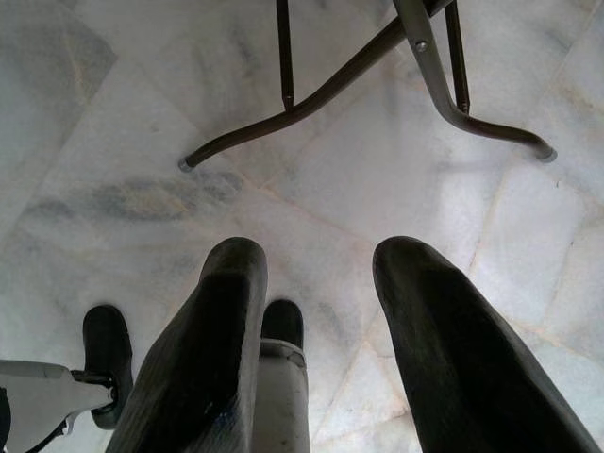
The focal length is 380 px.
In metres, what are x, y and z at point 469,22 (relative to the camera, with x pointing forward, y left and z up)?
(0.689, -0.307, 0.367)

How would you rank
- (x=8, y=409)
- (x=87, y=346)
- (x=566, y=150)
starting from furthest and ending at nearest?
(x=566, y=150), (x=87, y=346), (x=8, y=409)

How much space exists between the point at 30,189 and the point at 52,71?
222mm

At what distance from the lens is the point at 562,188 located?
0.656m

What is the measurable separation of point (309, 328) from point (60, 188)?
500 mm

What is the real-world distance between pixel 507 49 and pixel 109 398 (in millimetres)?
875

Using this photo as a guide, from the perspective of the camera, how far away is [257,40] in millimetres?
687

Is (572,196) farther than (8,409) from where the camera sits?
Yes

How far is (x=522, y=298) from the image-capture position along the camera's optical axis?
64.0 cm

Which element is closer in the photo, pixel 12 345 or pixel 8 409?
pixel 8 409

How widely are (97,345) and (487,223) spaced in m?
0.675

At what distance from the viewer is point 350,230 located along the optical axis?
64.8cm

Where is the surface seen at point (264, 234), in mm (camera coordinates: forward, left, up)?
(649, 64, -21)

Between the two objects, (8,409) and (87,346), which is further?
(87,346)

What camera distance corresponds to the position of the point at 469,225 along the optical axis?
25.62 inches

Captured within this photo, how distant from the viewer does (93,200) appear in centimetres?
66.1

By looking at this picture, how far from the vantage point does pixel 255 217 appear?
0.652m

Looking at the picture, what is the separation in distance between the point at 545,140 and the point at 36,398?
2.684 feet

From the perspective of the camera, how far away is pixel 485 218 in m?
0.652

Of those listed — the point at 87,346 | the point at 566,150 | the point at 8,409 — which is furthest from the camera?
the point at 566,150

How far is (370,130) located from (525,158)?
0.908 ft

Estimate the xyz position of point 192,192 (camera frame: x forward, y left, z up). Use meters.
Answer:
(0.659, 0.192, 0.053)

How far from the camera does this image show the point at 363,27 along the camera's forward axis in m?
0.681
